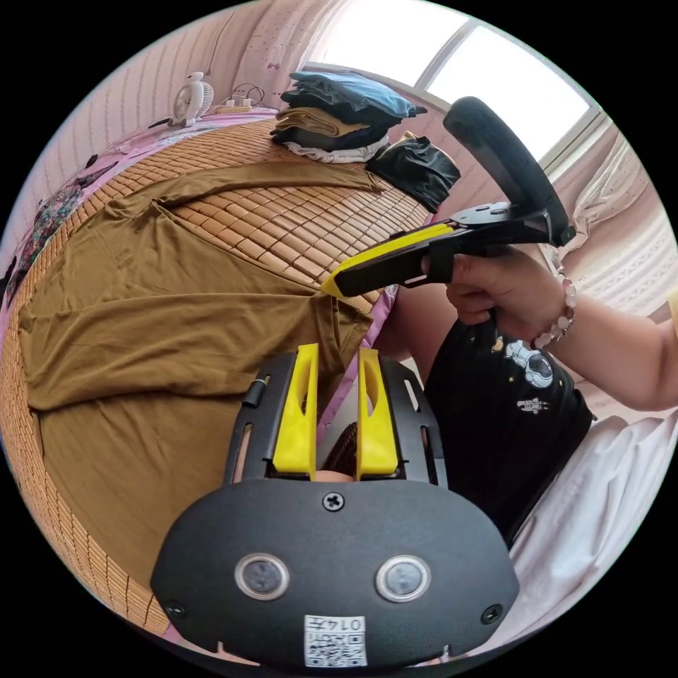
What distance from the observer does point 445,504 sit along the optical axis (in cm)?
4.2

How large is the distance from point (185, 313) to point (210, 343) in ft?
0.164

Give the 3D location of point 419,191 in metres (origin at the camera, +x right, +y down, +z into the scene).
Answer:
(0.217, -0.434, 0.437)

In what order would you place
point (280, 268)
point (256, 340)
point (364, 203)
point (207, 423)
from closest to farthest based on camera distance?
point (207, 423)
point (256, 340)
point (280, 268)
point (364, 203)

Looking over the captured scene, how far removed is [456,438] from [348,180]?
1.789ft

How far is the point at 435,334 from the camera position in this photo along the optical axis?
0.868 feet

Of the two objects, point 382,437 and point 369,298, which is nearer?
point 382,437

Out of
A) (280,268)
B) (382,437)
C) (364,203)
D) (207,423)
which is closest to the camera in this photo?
(382,437)

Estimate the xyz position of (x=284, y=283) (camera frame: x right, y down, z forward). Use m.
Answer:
(-0.068, -0.072, 0.221)

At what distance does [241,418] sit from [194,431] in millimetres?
125

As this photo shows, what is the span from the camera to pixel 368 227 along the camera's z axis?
12.65 inches

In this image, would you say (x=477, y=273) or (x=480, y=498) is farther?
(x=480, y=498)

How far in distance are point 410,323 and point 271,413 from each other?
277 millimetres

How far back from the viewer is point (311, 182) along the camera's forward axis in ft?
1.056

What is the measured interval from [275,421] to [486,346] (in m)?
0.241

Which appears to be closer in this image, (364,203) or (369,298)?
(369,298)

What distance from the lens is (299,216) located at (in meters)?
0.276

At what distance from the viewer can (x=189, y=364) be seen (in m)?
0.159

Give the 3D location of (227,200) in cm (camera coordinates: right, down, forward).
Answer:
(-19.0, -23.9, 24.6)

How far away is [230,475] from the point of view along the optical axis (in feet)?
0.178

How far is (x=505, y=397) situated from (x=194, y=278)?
38.2 centimetres

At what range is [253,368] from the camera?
18.1 centimetres

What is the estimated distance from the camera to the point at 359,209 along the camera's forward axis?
0.336 metres
